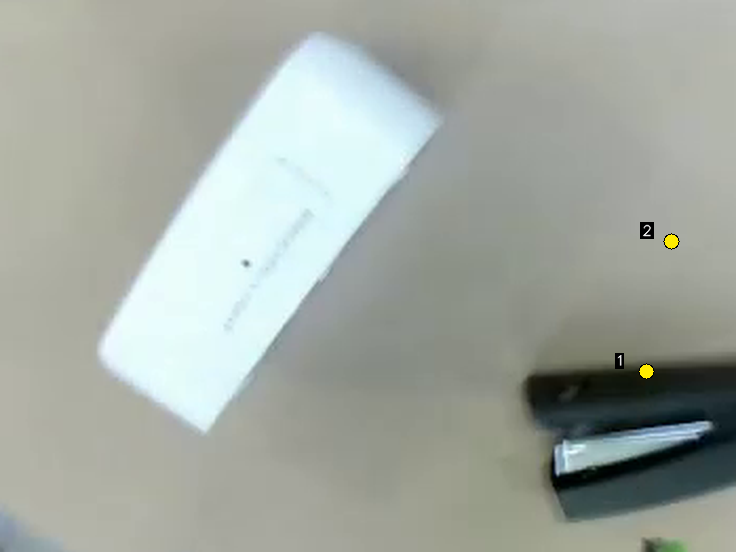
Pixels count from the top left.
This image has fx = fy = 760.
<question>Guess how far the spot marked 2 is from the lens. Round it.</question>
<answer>28 centimeters.</answer>
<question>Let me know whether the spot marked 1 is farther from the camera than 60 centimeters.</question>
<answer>No.</answer>
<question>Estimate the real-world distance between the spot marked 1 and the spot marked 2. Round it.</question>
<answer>Around 5 centimeters.</answer>
